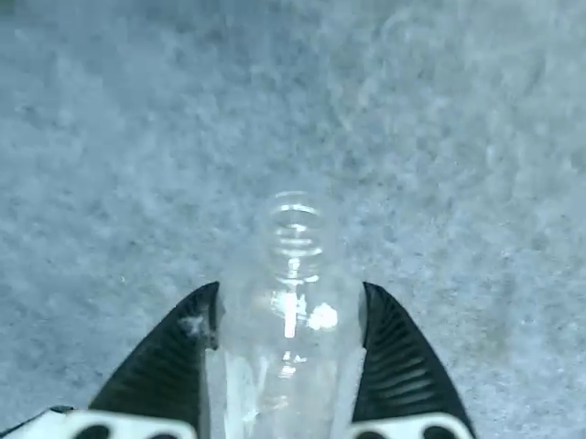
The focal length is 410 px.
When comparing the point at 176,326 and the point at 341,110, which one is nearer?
the point at 176,326

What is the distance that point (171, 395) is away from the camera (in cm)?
8.1

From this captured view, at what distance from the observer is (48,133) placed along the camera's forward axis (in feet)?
0.513

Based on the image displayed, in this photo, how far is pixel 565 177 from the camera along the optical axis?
16.1 centimetres

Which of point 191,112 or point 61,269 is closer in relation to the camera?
point 191,112

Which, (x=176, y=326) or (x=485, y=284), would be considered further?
(x=485, y=284)

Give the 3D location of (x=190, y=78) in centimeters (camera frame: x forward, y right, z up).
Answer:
(14.8, -4.0, 5.1)

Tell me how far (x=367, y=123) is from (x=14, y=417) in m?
0.228

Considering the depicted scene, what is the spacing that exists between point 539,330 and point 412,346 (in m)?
0.127

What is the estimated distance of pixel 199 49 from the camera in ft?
0.473

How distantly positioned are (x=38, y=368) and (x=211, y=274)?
10.1 centimetres

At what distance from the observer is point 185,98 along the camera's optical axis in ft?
0.494

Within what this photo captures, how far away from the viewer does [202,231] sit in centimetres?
17.2

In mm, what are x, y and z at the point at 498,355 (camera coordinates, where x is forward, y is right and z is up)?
(195, 92, -64)

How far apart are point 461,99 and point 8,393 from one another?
248mm

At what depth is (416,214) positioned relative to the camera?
0.550 feet

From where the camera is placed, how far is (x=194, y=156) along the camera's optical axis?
0.159 meters

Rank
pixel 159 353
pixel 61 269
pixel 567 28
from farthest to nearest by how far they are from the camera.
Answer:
pixel 61 269 → pixel 567 28 → pixel 159 353

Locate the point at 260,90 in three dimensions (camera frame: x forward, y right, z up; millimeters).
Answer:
(149, -15, 47)

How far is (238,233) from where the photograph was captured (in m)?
0.172

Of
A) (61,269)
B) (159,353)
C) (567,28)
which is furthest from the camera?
(61,269)

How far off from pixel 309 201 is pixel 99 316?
0.363ft

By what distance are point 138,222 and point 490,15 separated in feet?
0.496
